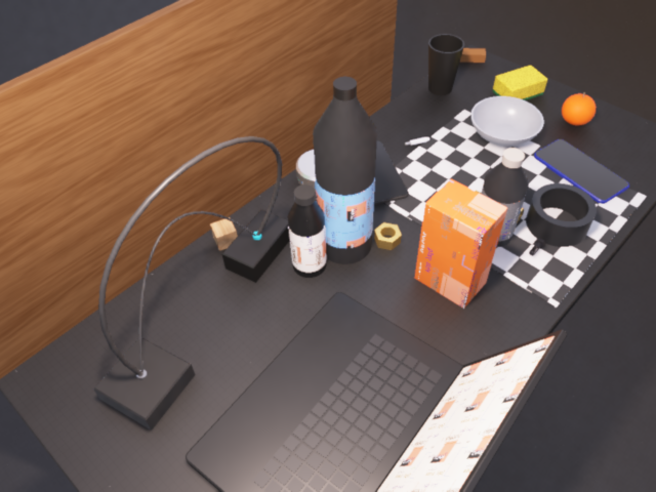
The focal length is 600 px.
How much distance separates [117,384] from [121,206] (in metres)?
0.455

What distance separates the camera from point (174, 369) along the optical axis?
0.818 m

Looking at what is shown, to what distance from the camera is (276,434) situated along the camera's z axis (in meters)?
0.778

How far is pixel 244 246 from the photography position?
3.115 ft

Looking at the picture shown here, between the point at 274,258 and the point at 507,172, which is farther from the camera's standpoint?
the point at 274,258

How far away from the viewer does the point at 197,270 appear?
973 mm

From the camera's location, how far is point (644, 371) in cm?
183.1

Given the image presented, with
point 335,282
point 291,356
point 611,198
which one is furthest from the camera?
point 611,198

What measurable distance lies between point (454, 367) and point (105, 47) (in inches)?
28.64

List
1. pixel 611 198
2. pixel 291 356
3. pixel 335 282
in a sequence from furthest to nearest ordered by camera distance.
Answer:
pixel 611 198 → pixel 335 282 → pixel 291 356

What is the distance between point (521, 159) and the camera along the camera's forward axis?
0.873 metres

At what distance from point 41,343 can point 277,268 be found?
55.4cm

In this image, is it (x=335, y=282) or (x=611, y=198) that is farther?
(x=611, y=198)

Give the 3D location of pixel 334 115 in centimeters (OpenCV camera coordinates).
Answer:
(0.8, -16.9, 78.3)

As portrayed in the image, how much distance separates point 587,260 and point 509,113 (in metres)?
0.368

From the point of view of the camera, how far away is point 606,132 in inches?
46.15

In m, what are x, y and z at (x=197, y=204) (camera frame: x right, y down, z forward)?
(-0.286, -0.091, 1.319)

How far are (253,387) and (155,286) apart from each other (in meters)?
0.252

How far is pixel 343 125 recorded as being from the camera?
784 millimetres

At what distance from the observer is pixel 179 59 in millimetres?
1081

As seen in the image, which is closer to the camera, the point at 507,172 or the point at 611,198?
the point at 507,172

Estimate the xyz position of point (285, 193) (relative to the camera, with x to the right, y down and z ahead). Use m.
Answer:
(-0.077, -0.095, 1.083)

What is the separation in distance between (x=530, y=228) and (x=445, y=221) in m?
0.254
